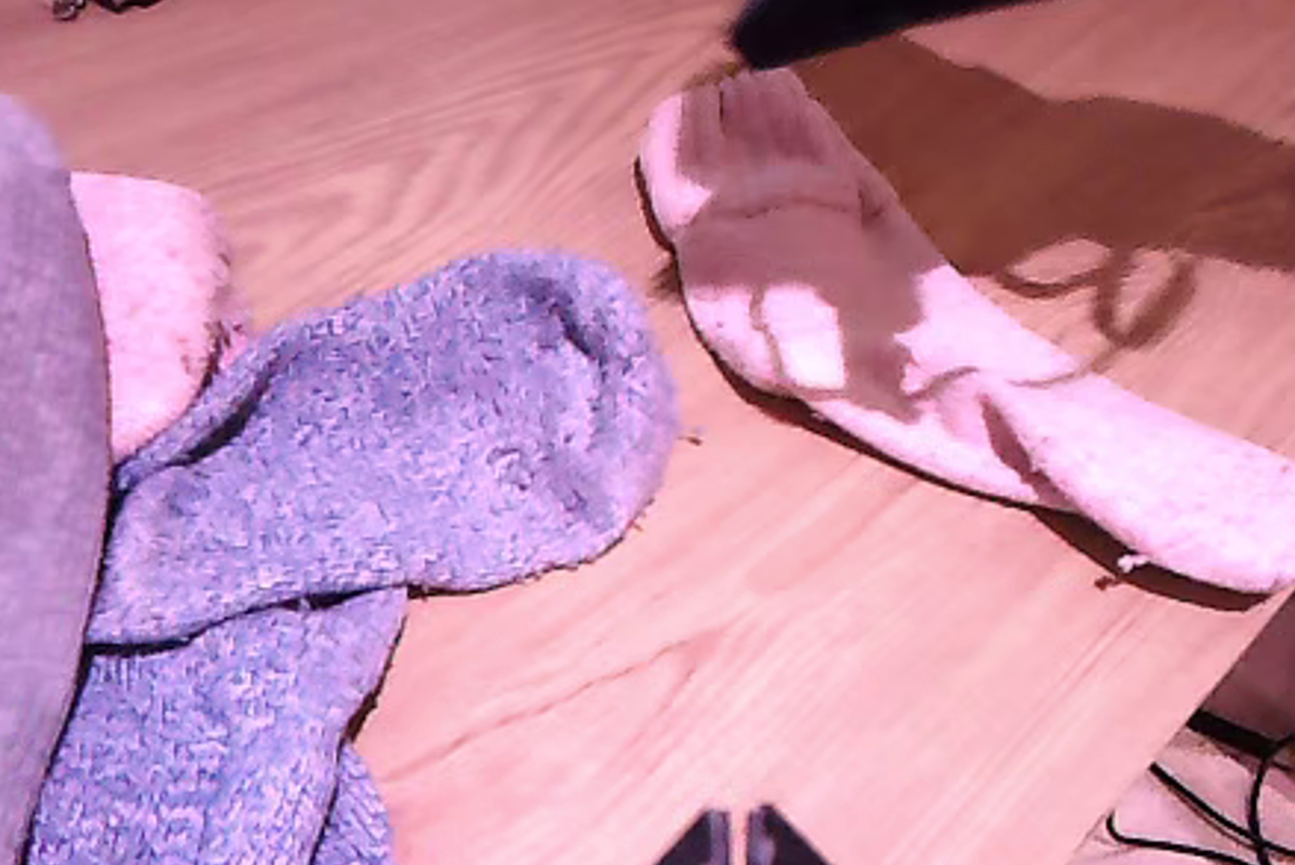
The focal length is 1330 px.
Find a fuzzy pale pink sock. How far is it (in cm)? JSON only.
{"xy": [827, 299], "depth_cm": 38.8}
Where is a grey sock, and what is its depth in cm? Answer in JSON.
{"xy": [458, 426], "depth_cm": 35.2}
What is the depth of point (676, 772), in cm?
30.2
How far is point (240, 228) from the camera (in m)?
0.395
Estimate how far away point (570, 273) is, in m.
0.338
